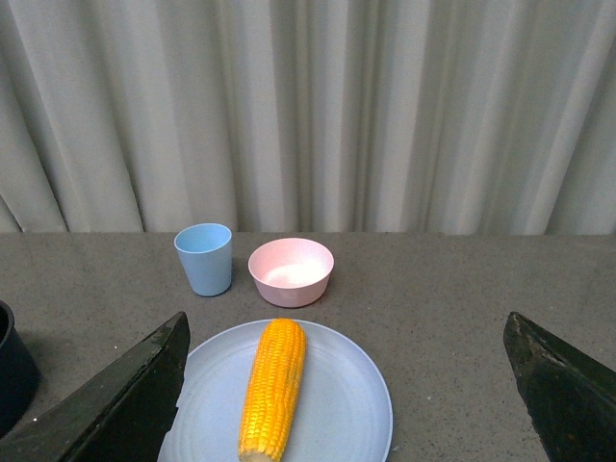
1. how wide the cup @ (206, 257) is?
6.8 cm
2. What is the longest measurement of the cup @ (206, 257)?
10.4 cm
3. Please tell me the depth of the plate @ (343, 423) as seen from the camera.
36.9 cm
